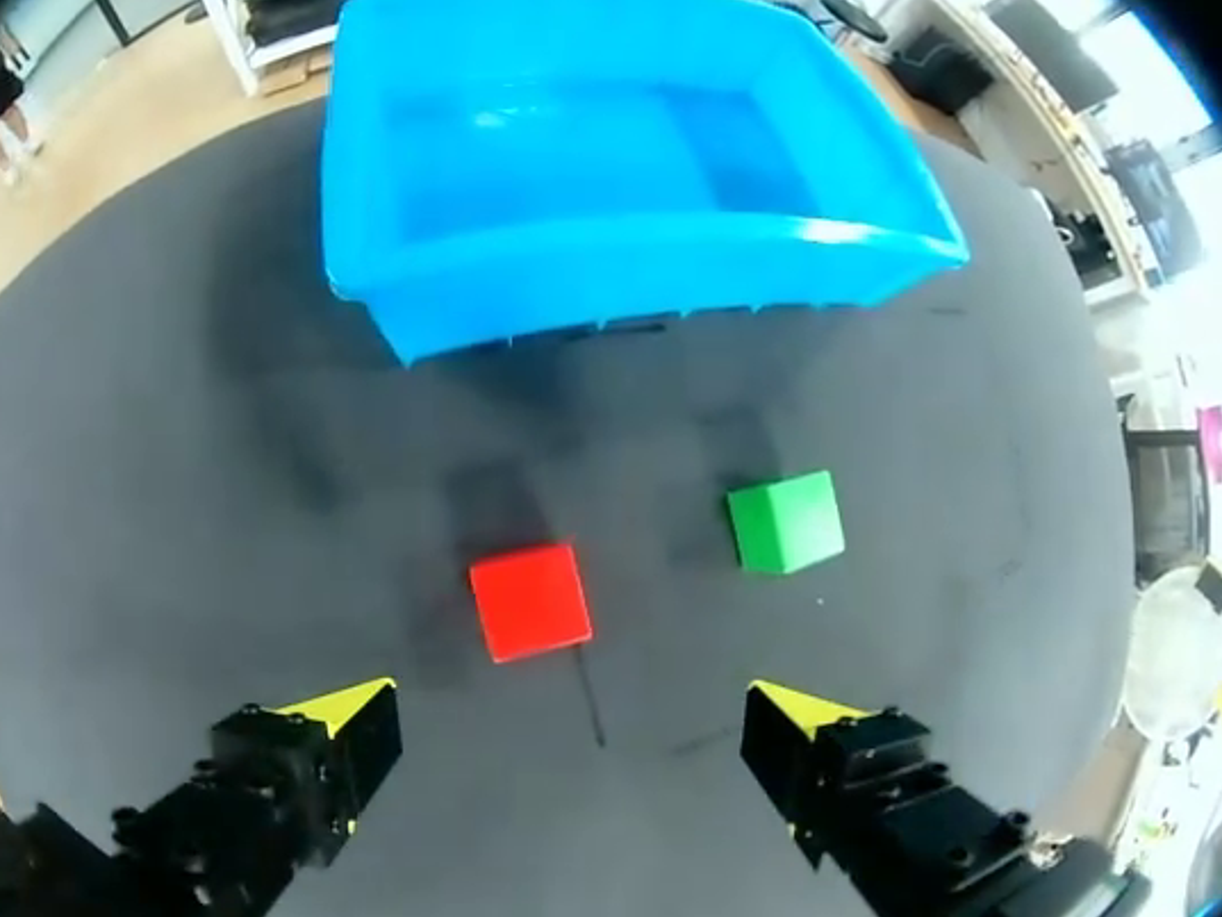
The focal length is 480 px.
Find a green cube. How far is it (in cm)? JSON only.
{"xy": [788, 524], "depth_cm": 14.5}
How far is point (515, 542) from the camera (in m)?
0.161
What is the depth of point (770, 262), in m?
0.129
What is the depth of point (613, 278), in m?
0.127
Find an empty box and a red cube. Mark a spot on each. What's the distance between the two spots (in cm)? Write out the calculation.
Empty box: pixel (506, 299), depth ~ 12.5 cm
Red cube: pixel (529, 601), depth ~ 13.3 cm
Gap across the image ~ 8.6 cm
Depth gap = 13.3 - 12.5 = 0.8 cm
Distance = sqrt(gap across the image**2 + depth gap**2) = sqrt(8.6**2 + 0.8**2) = 8.6 cm
